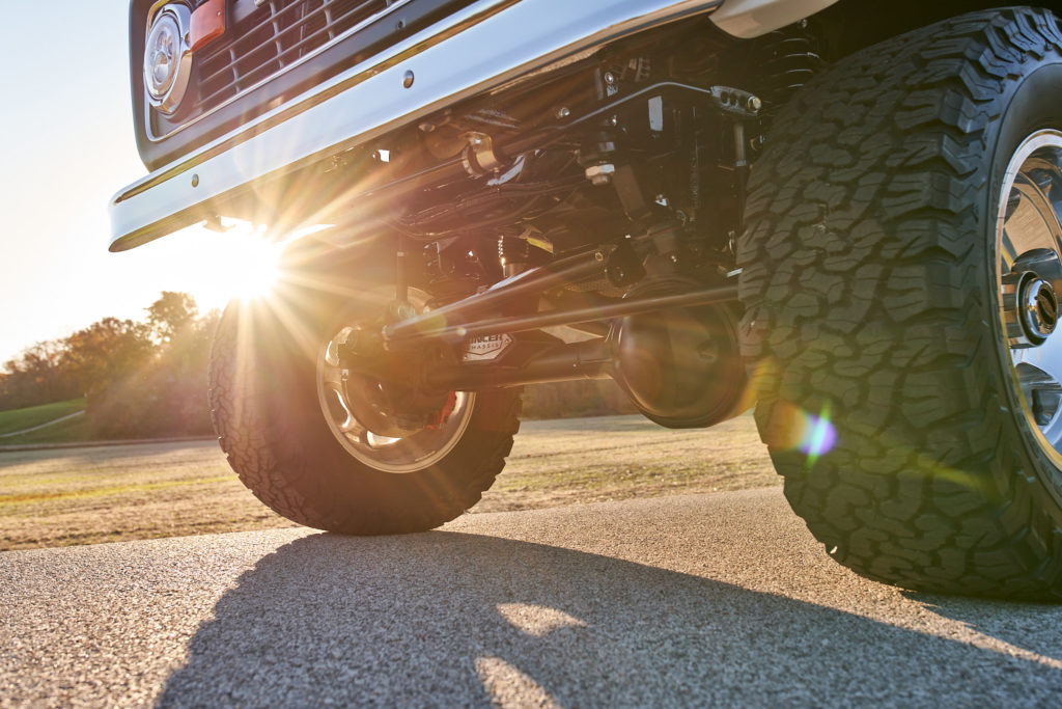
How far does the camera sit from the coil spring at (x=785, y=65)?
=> 181.3 centimeters.
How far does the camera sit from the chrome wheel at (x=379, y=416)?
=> 249.3 centimeters.
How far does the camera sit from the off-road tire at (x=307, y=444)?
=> 234.2 centimeters.
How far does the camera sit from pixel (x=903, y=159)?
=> 147.1 centimeters.
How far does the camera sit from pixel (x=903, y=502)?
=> 148.0 centimeters.
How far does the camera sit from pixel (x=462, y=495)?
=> 265.3 centimeters.
